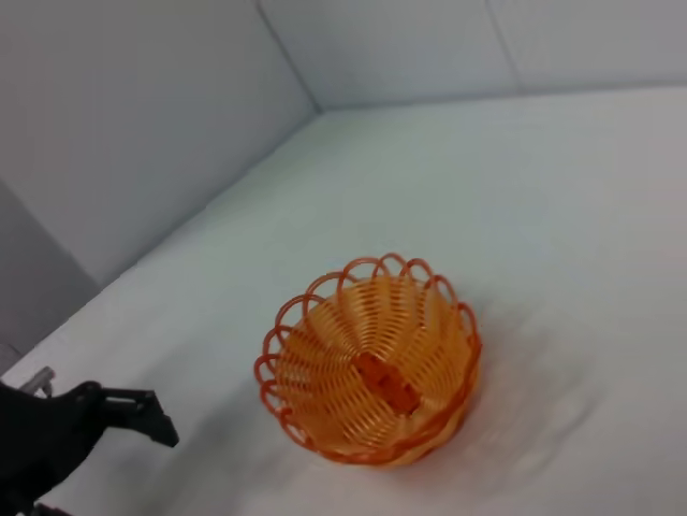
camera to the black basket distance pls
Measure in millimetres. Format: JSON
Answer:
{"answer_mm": null}
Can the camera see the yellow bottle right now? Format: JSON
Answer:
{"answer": false}
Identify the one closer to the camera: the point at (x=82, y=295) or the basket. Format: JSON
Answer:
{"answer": "basket"}
